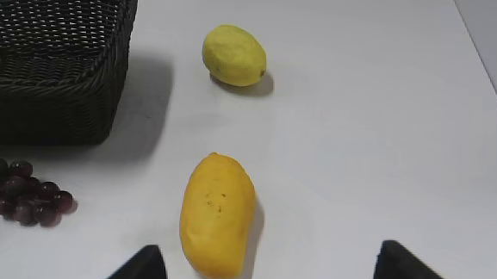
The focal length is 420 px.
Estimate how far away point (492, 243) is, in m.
0.39
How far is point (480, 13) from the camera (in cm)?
58.8
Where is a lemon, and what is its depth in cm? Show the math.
Location: (233, 55)
Edges: (209, 32), (258, 81)
Size in the image = √((258 - 209)² + (81 - 32)²) = 69 px
True size ≈ 7.5 cm
Distance from the camera = focal length × true size / size in the image = 420 × 7.5 / 69 = 45.7 cm
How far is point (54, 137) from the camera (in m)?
0.42
